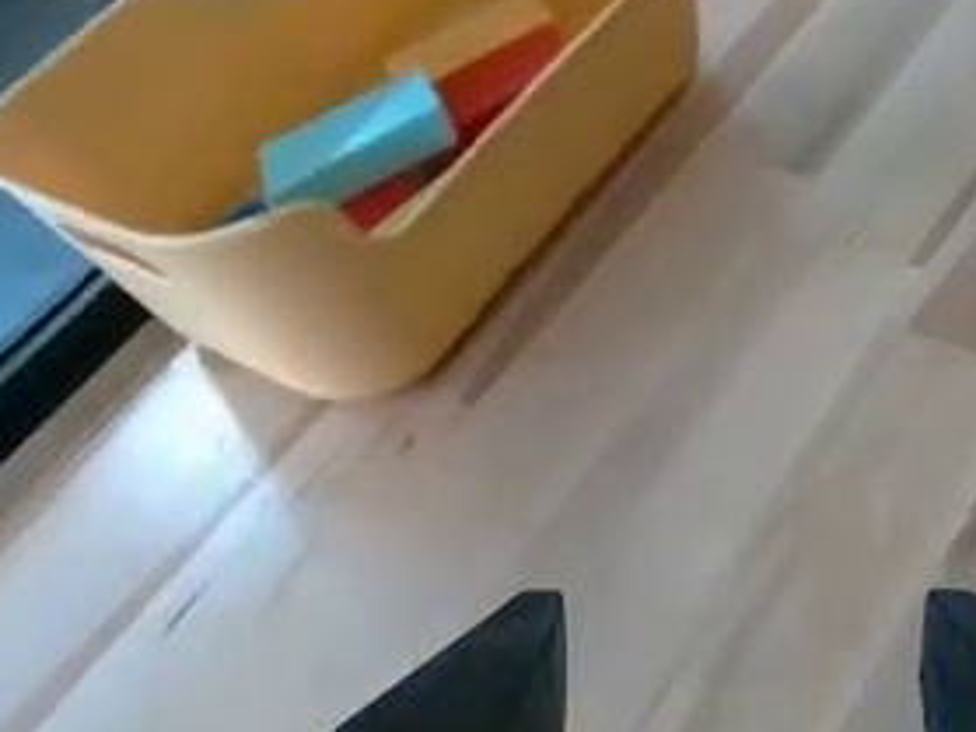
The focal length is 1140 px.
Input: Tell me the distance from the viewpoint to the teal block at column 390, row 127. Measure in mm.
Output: 343 millimetres or so.
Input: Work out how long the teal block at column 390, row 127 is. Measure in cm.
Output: Approximately 6.1 centimetres.
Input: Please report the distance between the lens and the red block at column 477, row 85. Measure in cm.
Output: About 37.7 centimetres from the camera.
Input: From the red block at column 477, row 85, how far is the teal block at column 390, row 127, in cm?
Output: Somewhere around 4.6 centimetres.
